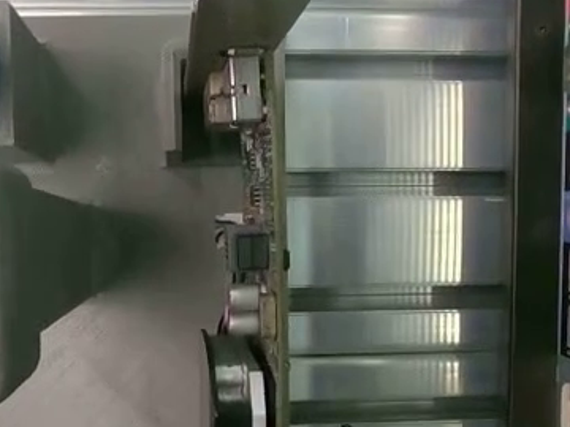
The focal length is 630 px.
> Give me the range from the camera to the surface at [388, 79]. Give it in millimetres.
Around 223 mm
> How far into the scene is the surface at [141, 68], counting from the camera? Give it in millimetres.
Around 204 mm
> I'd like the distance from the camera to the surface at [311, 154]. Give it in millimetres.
Around 218 mm
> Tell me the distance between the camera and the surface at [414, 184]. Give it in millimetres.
Around 224 mm
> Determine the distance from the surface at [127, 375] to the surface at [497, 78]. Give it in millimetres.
Around 162 mm
